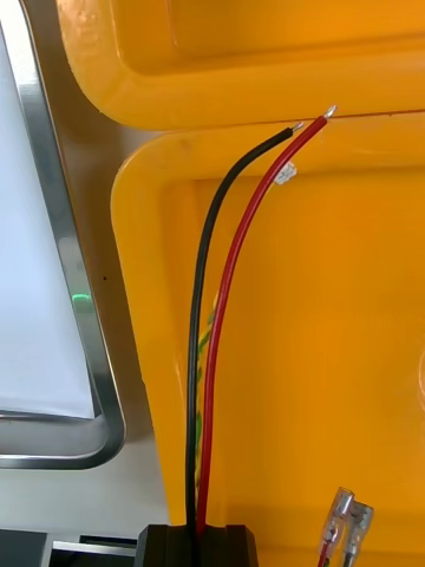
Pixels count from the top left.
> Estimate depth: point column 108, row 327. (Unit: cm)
25.6 cm
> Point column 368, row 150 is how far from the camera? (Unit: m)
0.140 m
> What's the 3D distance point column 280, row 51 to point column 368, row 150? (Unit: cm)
7.0 cm
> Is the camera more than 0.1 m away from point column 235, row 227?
yes
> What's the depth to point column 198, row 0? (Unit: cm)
18.6 cm
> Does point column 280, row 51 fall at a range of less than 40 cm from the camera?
yes
